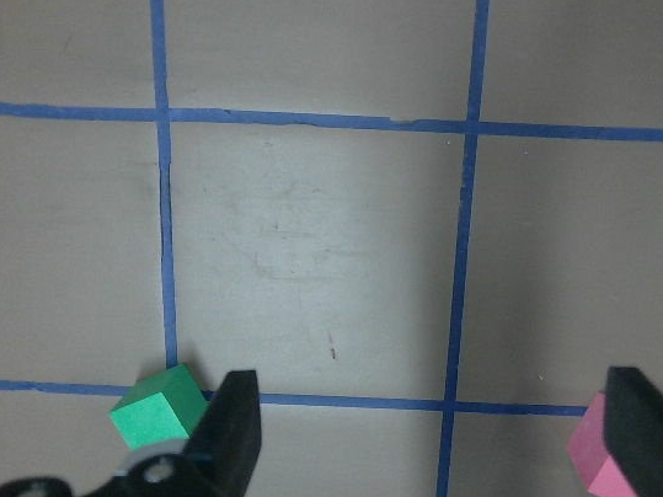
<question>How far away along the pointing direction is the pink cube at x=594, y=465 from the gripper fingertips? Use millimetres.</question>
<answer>About 267 millimetres along the axis.</answer>
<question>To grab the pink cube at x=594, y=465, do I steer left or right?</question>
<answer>Should be right.</answer>
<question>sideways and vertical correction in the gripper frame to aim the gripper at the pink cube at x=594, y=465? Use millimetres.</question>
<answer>Go 146 millimetres to the right and 199 millimetres down.</answer>
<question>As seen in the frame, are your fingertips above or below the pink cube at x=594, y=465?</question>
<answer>In the frame, the fingertips are above the pink cube at x=594, y=465.</answer>
